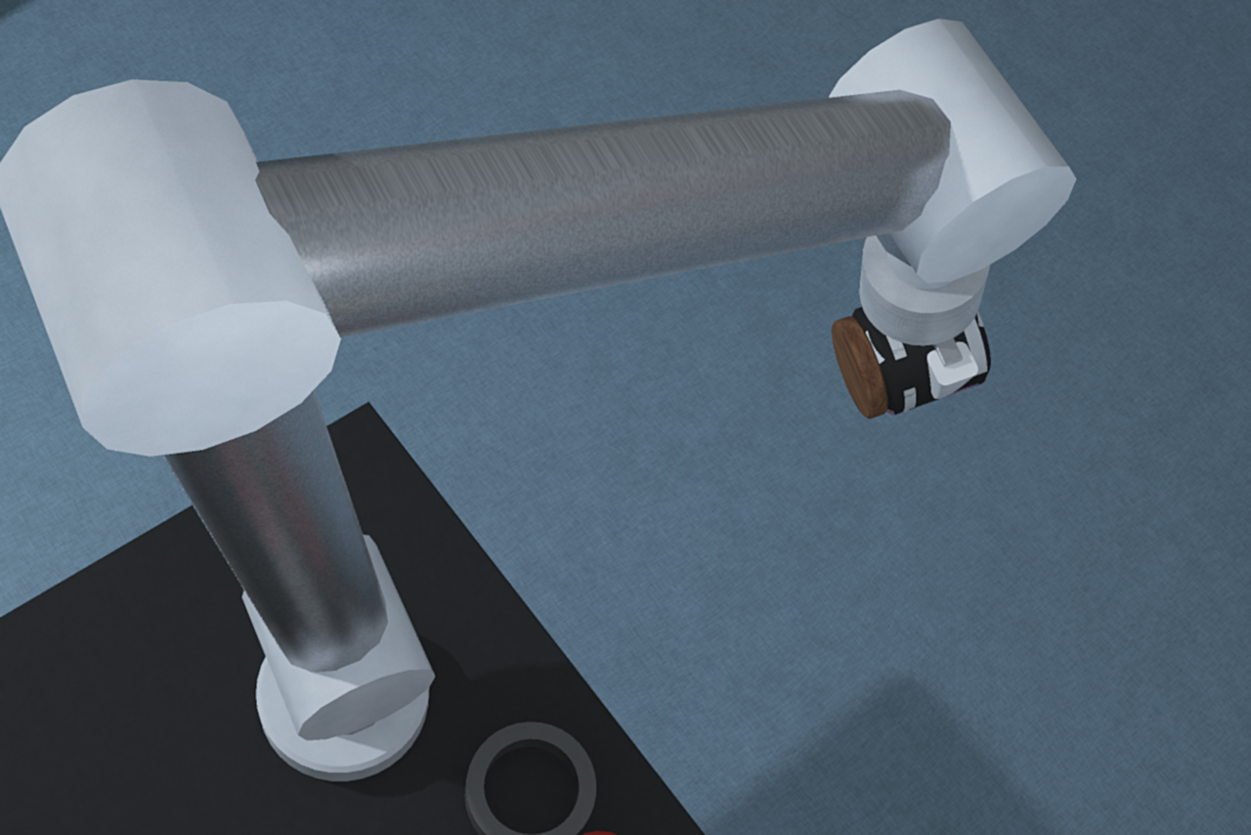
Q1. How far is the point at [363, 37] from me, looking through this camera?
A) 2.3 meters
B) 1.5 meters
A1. A)

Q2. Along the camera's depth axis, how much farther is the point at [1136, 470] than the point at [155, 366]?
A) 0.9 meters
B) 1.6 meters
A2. B)

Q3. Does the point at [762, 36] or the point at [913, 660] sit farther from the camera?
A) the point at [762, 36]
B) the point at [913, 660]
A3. A)

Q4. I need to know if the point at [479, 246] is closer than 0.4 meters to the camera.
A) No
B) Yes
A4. A)

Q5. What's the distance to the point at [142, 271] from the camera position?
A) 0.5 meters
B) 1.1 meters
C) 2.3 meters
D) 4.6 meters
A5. A)

